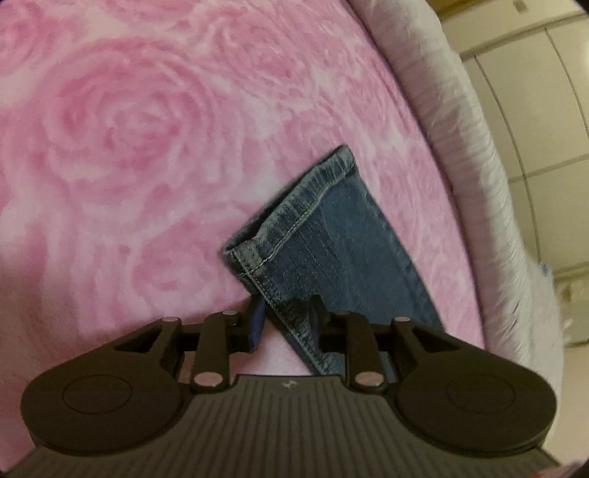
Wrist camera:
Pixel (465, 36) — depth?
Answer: 43.9in
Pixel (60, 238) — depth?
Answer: 3.4in
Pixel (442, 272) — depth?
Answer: 14.1in
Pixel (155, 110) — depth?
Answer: 5.1in
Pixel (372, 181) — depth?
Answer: 10.6in
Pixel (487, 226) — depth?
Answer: 16.5in
